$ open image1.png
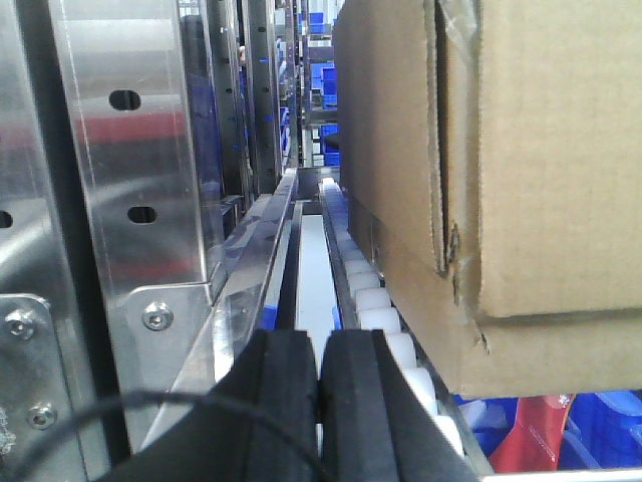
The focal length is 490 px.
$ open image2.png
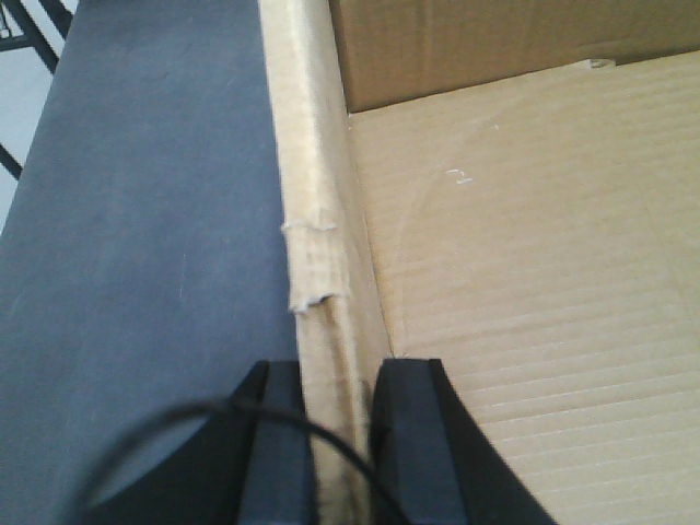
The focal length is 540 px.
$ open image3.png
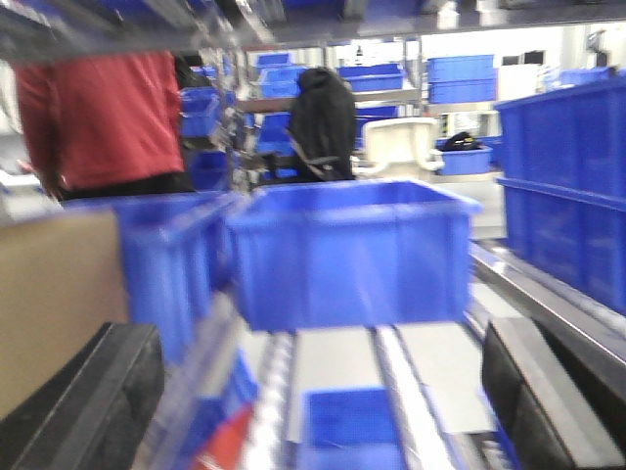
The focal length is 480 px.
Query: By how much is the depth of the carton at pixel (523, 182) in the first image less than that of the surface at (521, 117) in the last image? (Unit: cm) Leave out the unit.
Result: 74.6
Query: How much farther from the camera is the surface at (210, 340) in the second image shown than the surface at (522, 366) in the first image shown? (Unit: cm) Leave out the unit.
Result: 28.3
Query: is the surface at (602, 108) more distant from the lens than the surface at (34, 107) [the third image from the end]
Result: no
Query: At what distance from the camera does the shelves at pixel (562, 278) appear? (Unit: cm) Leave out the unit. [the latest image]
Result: 82.6
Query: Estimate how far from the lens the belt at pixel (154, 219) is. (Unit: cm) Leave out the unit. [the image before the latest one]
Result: 57.0
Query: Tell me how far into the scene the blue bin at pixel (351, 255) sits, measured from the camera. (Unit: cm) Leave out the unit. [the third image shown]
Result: 66.1
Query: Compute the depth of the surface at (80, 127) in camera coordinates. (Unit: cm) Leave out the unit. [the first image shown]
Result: 21.5
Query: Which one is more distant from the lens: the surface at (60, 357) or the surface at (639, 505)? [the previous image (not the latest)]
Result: surface at (60, 357)
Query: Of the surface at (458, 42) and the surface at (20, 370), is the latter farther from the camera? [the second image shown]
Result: yes
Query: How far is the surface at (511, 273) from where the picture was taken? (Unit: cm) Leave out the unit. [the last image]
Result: 84.4
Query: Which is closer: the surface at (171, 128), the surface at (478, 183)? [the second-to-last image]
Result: surface at (478, 183)
